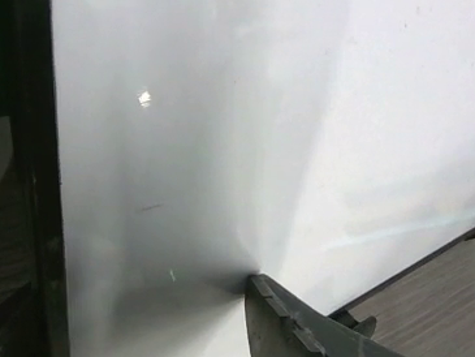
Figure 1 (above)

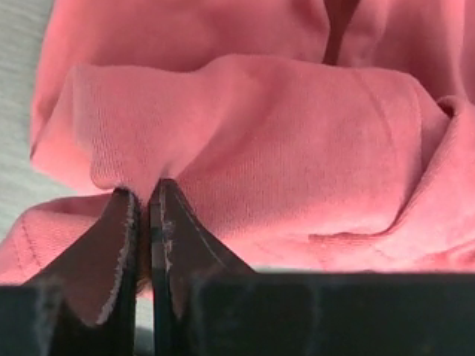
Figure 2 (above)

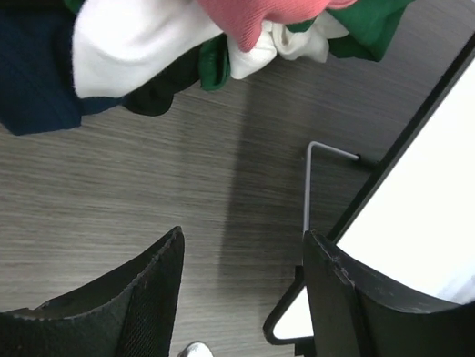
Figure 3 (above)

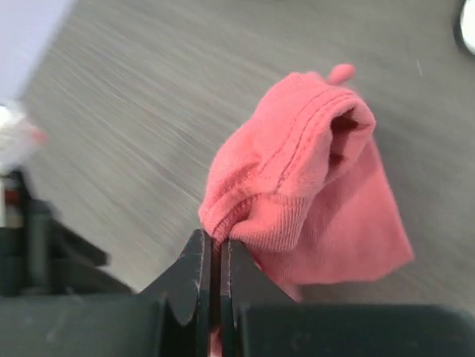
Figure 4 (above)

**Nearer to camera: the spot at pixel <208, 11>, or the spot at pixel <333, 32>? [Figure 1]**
the spot at pixel <208, 11>

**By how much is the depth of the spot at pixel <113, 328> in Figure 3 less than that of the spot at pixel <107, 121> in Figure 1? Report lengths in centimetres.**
2.3 centimeters

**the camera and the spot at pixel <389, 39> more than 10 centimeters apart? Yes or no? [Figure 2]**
yes

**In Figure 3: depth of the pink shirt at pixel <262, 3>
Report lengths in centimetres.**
10.5 centimeters

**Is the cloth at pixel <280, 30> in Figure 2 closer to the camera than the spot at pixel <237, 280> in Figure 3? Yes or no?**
yes

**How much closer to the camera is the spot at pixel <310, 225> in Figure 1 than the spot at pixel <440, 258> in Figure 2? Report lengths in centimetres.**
2.9 centimeters

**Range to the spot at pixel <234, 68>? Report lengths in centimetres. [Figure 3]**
21.9 centimeters

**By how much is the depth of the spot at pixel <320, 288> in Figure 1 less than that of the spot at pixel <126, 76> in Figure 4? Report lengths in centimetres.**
33.3 centimeters

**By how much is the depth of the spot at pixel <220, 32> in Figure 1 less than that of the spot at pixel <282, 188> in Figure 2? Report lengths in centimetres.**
5.8 centimeters

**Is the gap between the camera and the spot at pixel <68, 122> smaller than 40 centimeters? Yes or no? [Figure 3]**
yes

